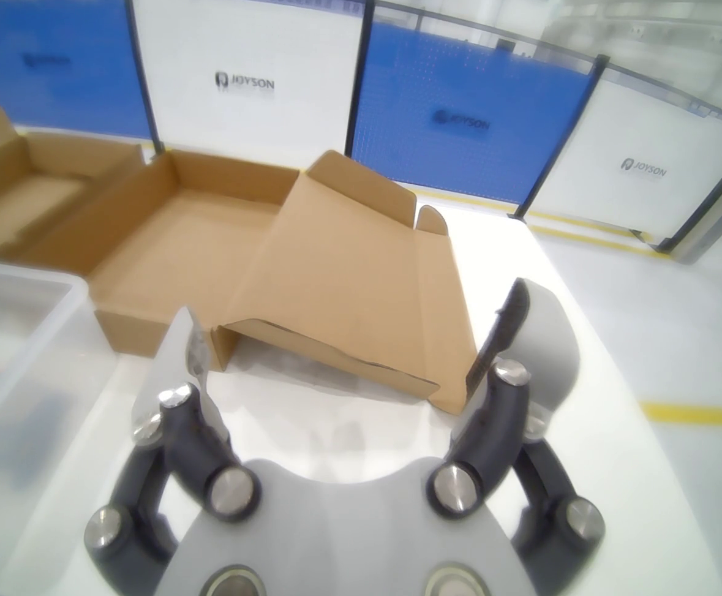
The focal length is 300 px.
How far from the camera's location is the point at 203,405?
0.08m

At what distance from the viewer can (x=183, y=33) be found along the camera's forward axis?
1.72 meters

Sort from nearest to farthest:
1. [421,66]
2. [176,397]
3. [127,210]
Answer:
[176,397], [127,210], [421,66]

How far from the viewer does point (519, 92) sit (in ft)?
6.38

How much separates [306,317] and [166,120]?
8.844 feet

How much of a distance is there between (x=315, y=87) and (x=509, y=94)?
52.47 inches

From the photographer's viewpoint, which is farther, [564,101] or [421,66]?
[564,101]

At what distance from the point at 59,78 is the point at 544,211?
4.01 m

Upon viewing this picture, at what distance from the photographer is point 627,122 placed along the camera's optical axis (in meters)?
2.07

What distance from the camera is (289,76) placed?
1.89 metres

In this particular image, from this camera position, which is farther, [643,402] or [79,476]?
[643,402]

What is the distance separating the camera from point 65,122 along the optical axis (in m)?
2.07

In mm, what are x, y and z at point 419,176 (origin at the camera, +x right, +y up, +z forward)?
(456, 983, 2383)

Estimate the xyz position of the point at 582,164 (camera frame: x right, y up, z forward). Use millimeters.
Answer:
(1775, 1069, 2314)

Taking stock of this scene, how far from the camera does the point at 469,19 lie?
1684 millimetres

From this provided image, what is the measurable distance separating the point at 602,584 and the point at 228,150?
2812 millimetres

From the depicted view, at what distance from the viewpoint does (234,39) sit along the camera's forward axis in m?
1.75

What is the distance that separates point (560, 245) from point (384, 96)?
1.80 metres

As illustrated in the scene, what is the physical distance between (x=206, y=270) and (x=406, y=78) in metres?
2.14

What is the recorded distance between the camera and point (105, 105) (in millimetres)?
1998

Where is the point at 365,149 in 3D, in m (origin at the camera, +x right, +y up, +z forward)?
(0.017, 1.131, 2.219)

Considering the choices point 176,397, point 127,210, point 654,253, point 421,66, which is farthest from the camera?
point 654,253

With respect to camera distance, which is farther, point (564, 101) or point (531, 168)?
point (531, 168)
